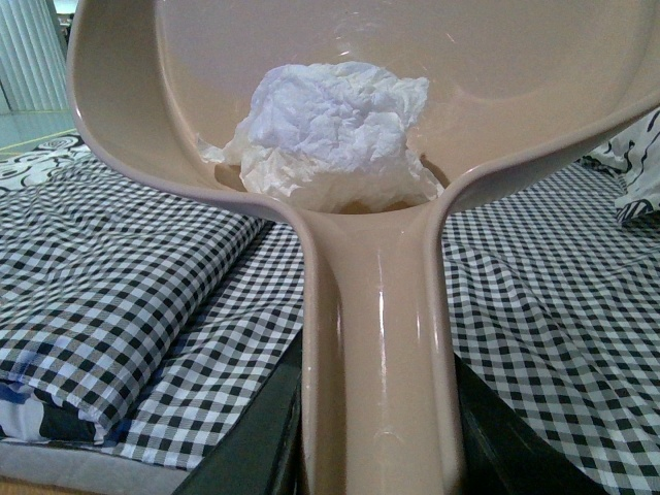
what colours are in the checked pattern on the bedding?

black and white

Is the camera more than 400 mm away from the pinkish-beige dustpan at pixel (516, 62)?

Nope.

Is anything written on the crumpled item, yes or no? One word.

No

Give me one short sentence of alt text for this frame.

A glossy beige scoop-shaped object holds a crumpled white tissue above a bed with checkered bedding.

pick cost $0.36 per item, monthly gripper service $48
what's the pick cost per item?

$0.36

